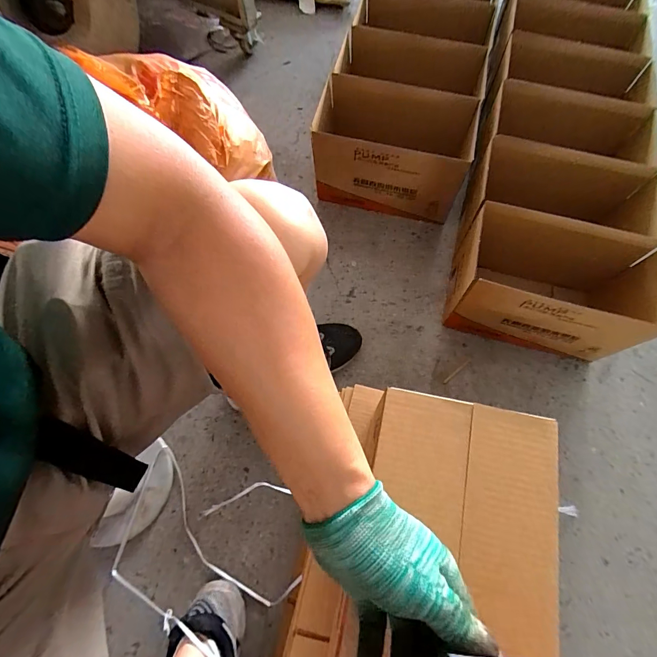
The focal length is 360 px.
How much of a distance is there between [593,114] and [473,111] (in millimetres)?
276

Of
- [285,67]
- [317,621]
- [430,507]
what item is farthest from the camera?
[285,67]

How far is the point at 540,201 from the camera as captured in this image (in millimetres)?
789

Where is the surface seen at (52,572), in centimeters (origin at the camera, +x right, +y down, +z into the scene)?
(-25.8, 22.9, 37.5)

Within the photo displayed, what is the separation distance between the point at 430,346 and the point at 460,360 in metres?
0.072

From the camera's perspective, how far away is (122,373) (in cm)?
36.9

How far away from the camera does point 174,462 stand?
734 millimetres

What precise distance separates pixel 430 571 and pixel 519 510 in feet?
0.476

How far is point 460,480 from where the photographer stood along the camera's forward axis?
344 mm

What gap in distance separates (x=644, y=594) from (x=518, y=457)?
1.846 feet

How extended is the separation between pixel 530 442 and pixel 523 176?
0.636 meters

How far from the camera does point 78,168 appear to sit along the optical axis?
0.601 ft

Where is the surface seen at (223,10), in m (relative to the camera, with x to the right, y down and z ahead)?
(-0.289, -0.884, 0.991)

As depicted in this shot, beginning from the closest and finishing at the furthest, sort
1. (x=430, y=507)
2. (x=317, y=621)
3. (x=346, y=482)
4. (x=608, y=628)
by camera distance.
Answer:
1. (x=346, y=482)
2. (x=430, y=507)
3. (x=317, y=621)
4. (x=608, y=628)

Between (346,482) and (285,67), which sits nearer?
(346,482)

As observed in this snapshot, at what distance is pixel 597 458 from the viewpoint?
691 millimetres

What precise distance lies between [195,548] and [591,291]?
0.966 m

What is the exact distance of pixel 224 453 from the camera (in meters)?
0.735

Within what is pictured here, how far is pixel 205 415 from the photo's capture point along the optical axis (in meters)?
0.767

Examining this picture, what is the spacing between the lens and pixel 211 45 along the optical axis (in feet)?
3.641

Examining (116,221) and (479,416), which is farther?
(479,416)

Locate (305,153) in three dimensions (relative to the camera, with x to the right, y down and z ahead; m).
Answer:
(-0.061, -0.487, 0.996)

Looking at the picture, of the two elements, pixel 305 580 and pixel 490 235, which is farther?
pixel 490 235
